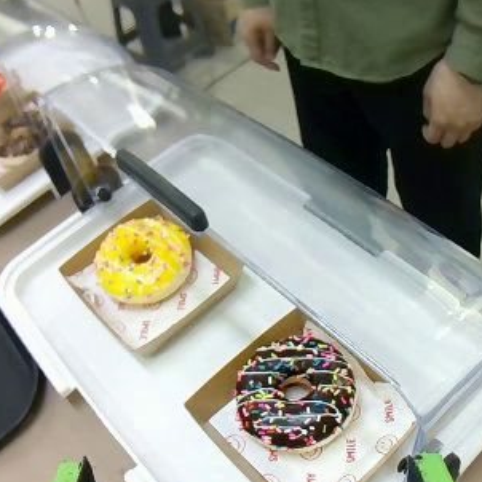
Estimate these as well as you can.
Give me the depth of the yellow donut seen at (x=144, y=259).
[A] 481.0 cm
[B] 53.3 cm
[C] 110.9 cm
[D] 231.0 cm
Answer:
[B]
Estimate how far the multicoloured-sprinkle donut seen at (x=307, y=364) lies from the yellow donut seen at (x=144, y=259) in the physical scene.
[A] 11.1 cm
[B] 20.0 cm
[C] 36.0 cm
[D] 6.1 cm
Answer:
[B]
What's the grasp width for the multicoloured-sprinkle donut seen at (x=307, y=364)?
[A] 8.8 cm
[B] 4.4 cm
Answer:
[A]
For a 5 cm opening, is the yellow donut seen at (x=144, y=259) narrow enough?
[A] Yes
[B] No
Answer:
[B]
Give me the depth of the multicoloured-sprinkle donut seen at (x=307, y=364).
[A] 43.1 cm
[B] 9.4 cm
[C] 4.4 cm
[D] 20.1 cm
Answer:
[A]
